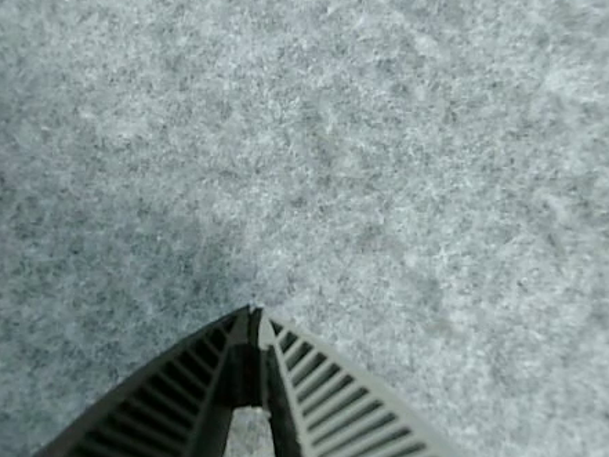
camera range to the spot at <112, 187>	13.4 centimetres
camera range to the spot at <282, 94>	13.6 centimetres
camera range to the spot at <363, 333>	13.3 centimetres
